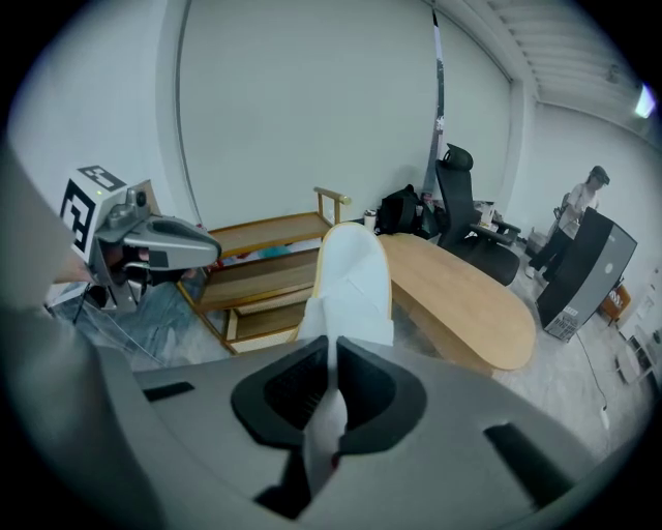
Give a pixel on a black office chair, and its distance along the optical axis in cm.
461,192, 90.3 centimetres
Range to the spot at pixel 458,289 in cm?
59.6
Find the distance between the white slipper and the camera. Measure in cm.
16.3
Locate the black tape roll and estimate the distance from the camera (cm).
Not found.
